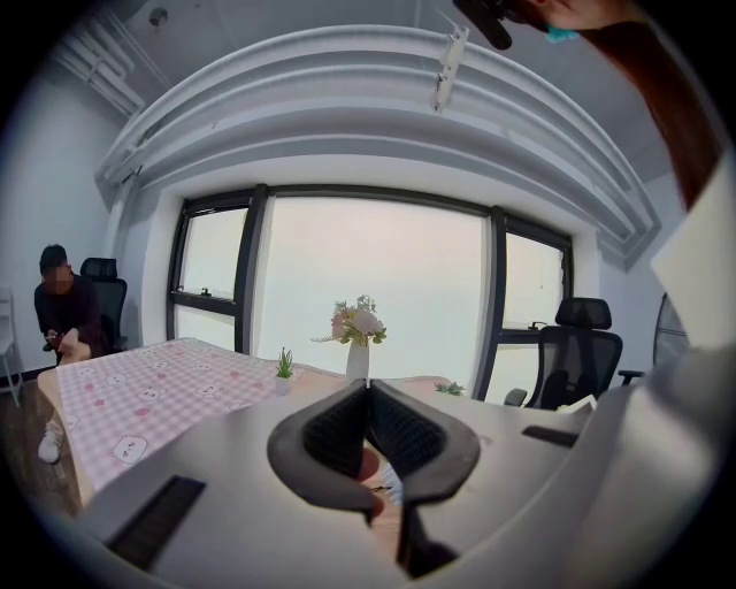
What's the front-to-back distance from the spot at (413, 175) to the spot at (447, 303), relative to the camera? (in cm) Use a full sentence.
Compared with the spot at (413, 175), the spot at (447, 303) is farther from the lens by 21.7 centimetres.
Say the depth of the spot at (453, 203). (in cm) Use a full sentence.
The z-distance from the camera to the spot at (453, 203) is 102.1 centimetres.
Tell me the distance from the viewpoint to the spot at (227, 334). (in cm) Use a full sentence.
Measured from the camera, the spot at (227, 334) is 107.5 centimetres away.
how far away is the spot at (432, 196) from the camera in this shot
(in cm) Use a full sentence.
The estimated depth of the spot at (432, 196) from the camera is 102.1 centimetres.
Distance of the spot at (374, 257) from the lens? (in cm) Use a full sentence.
The spot at (374, 257) appears at a camera distance of 108.7 centimetres.
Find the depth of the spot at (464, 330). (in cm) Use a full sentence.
Measured from the camera, the spot at (464, 330) is 107.8 centimetres away.
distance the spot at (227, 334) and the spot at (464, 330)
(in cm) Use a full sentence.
The estimated distance from the spot at (464, 330) to the spot at (227, 334) is 170.2 centimetres.
